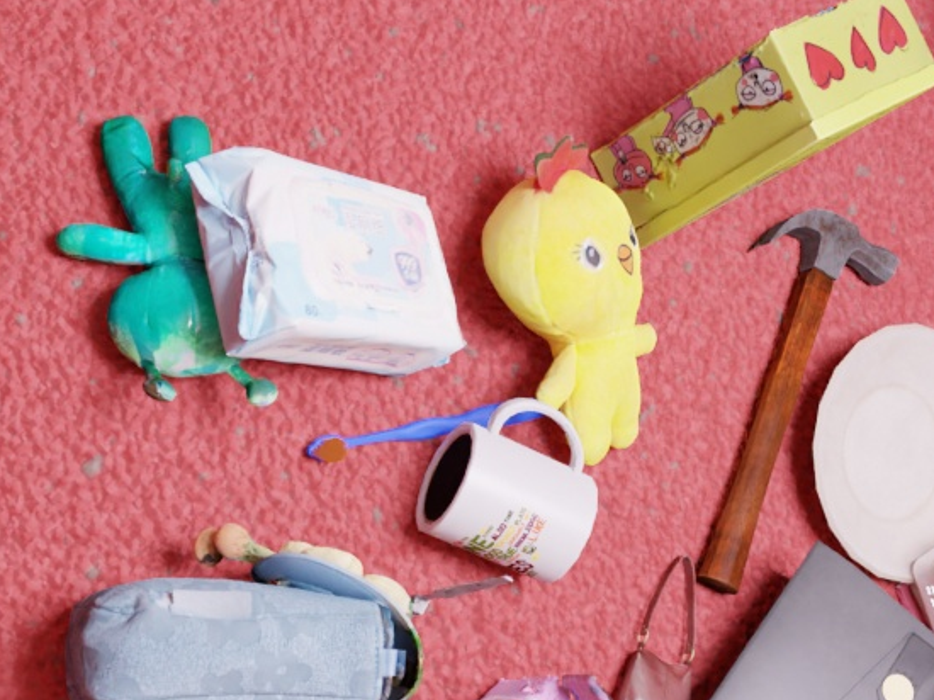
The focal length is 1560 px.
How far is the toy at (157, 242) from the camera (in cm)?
91.3
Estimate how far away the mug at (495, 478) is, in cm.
97.9
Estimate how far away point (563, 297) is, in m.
0.971
